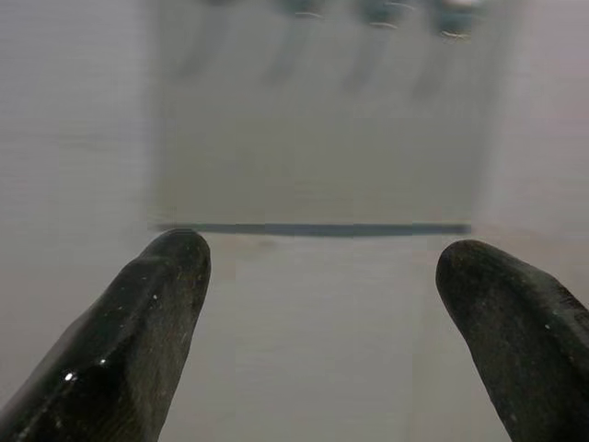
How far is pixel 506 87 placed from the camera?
386 mm

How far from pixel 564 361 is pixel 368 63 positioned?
331 mm

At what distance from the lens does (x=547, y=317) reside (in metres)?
0.065

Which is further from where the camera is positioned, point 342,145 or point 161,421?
point 342,145

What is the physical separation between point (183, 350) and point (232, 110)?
0.274m

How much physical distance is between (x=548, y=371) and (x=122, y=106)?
0.333 m

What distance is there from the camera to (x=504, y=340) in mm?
75

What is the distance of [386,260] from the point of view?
398 mm

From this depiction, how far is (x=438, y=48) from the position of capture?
356 millimetres

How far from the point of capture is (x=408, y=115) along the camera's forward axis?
365 millimetres

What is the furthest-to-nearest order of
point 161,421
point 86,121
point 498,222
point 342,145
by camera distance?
point 498,222
point 342,145
point 86,121
point 161,421

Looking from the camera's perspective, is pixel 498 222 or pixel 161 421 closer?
pixel 161 421

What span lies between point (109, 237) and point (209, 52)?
18.3 cm

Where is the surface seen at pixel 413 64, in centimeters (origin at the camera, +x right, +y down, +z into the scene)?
(10.8, -14.6, 35.5)

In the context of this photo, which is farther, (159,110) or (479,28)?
(479,28)

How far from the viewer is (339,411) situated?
1.418ft

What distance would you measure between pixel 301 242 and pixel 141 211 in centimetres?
15.1

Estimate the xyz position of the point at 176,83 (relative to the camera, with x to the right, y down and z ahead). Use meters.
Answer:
(-0.104, -0.114, 0.314)

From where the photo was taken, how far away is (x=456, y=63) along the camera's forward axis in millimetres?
365

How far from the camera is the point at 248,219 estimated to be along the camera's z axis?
0.354m

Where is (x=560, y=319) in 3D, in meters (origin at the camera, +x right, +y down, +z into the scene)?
(0.044, 0.017, 0.063)

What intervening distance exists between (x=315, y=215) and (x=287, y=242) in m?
0.038

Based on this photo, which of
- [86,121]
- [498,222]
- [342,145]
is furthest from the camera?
[498,222]
